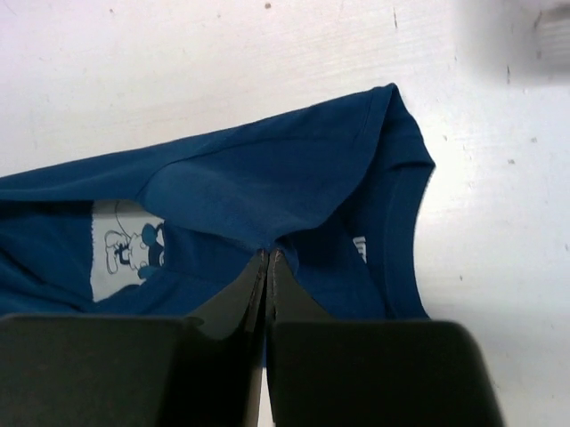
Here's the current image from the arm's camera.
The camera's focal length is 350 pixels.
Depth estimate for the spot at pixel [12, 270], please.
about 43.2 cm
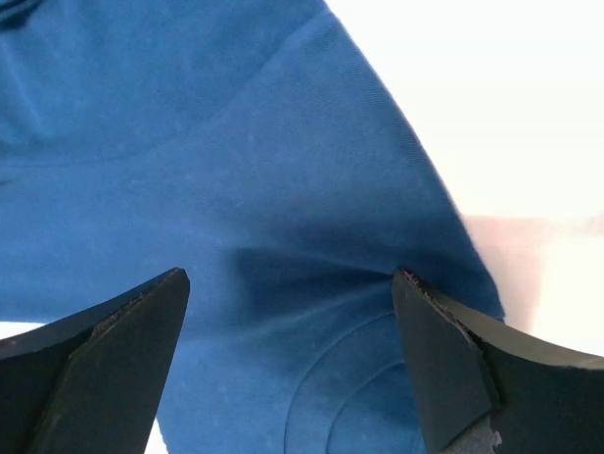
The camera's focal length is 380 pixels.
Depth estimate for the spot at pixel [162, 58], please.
about 16.4 cm
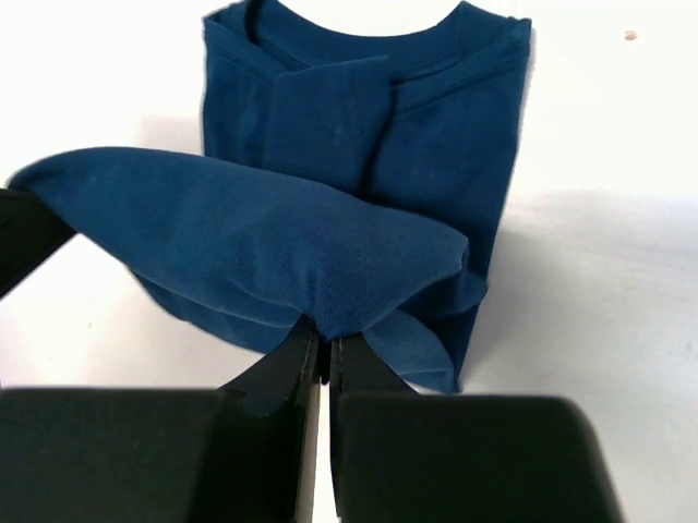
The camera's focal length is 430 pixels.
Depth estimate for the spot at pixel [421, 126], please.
about 24.1 cm
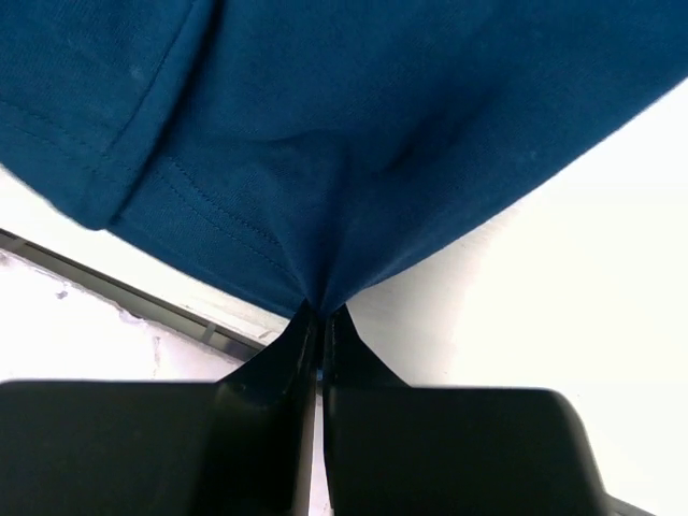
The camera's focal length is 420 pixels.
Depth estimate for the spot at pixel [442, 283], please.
about 14.8 cm
